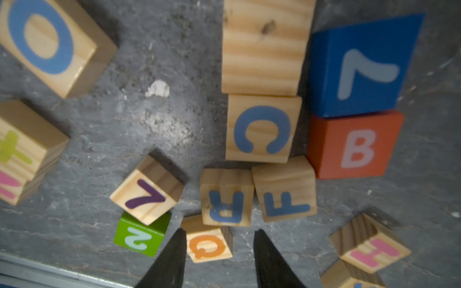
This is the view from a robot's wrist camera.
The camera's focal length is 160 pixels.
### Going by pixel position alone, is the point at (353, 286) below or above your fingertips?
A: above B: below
B

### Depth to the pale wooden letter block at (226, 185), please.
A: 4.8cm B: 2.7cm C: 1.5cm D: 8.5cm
D

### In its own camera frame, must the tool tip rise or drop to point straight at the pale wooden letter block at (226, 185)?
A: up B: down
A

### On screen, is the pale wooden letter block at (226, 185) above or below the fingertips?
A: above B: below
A

